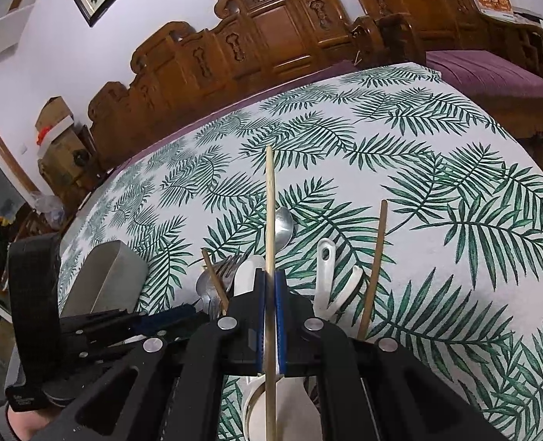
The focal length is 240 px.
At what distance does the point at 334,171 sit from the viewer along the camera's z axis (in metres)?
0.263

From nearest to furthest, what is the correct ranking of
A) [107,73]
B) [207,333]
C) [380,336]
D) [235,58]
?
[207,333], [380,336], [235,58], [107,73]

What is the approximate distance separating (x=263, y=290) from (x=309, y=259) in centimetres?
10.4

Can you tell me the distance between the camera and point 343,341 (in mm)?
70

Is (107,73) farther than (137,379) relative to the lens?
Yes

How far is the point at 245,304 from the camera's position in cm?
9.1

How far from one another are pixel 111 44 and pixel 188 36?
2.218 ft

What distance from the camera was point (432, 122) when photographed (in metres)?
0.248

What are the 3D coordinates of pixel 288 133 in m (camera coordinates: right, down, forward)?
(0.028, -0.146, 0.378)

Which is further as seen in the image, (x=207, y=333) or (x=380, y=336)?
(x=380, y=336)

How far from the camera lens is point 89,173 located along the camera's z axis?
1.568m

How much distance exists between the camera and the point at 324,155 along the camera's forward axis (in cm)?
29.3

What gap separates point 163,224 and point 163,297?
145mm

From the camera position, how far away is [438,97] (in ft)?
0.921

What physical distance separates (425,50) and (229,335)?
2.539 feet

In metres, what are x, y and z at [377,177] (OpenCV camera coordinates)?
(0.110, -0.045, 0.229)

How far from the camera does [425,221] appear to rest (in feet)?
0.561

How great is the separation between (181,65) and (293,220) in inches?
54.99

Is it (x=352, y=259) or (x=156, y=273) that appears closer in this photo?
(x=352, y=259)

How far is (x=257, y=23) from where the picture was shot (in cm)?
91.5

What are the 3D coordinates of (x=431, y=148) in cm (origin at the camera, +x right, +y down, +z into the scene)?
(18.5, -8.3, 22.0)

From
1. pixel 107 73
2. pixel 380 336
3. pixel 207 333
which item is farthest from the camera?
pixel 107 73

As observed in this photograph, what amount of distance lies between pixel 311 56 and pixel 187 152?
864mm
